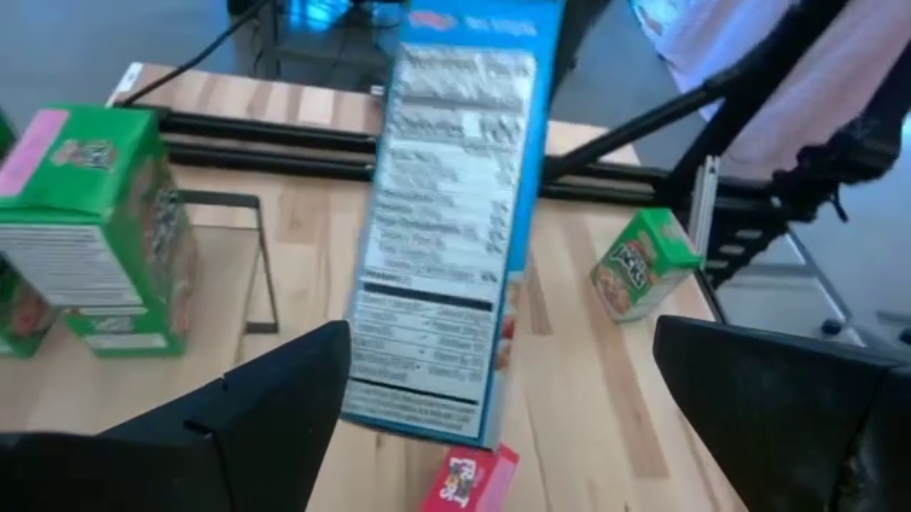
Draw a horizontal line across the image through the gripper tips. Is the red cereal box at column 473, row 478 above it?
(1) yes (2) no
2
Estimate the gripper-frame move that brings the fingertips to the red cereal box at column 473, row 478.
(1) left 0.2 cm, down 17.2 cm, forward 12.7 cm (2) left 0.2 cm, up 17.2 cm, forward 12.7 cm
1
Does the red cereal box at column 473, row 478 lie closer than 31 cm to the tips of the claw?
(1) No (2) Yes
2
